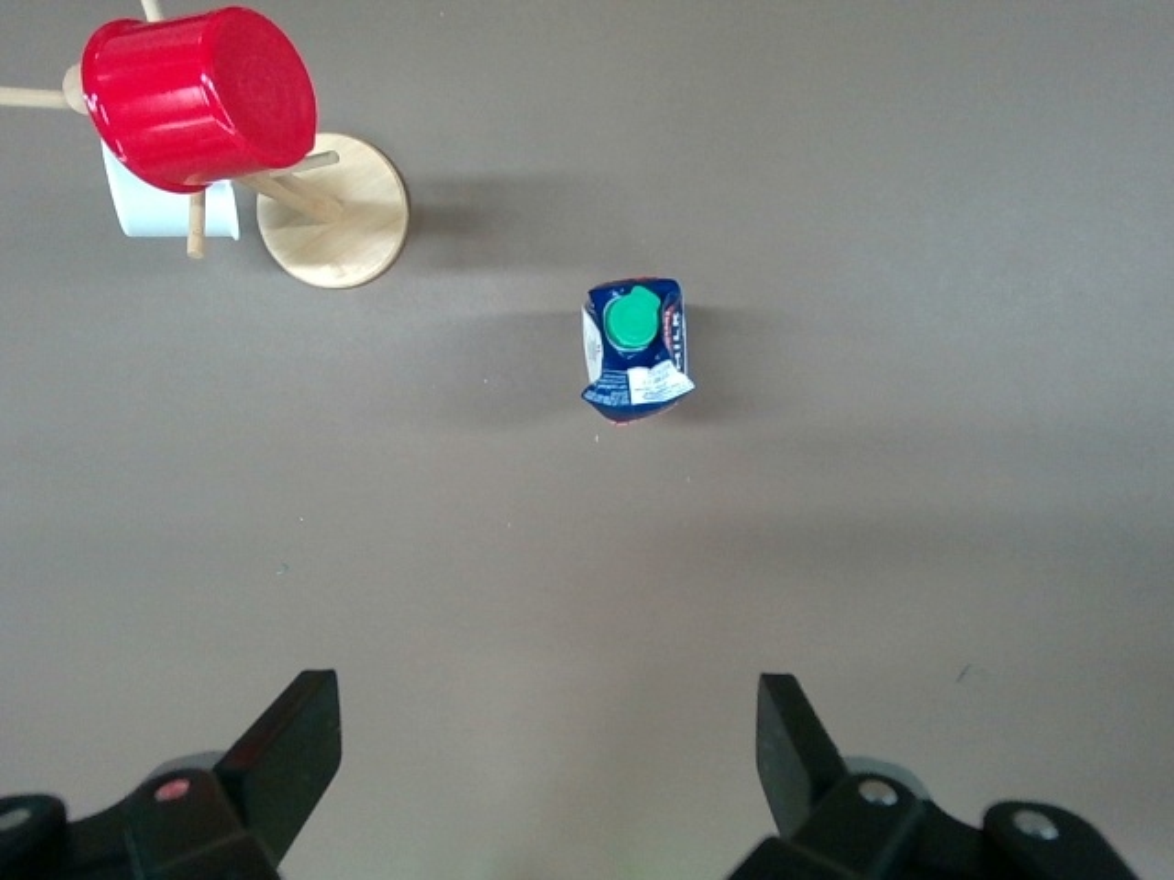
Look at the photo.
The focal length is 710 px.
**Question:** How wide is the green cap at (633, 312), for grasping purposes? Reply in plain English.
**Answer:** Close to 3.2cm.

**Question:** Please tell me the depth of the green cap at (633, 312) as seen from the camera. Reply in plain English.
**Answer:** I'd say 40.9cm.

